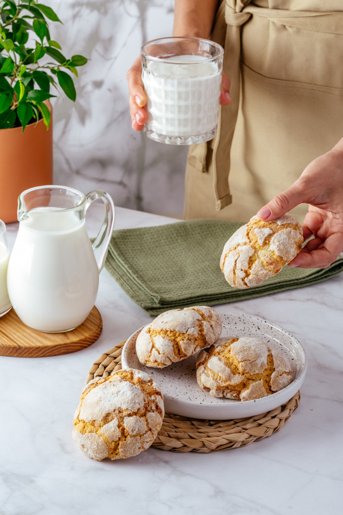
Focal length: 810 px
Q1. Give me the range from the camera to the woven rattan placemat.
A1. 0.712 m

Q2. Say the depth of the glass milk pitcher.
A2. 0.786 m

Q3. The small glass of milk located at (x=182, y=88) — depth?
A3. 0.889 m

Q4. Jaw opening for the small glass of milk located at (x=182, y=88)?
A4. 0.085 m

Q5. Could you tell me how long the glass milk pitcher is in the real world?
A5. 0.144 m

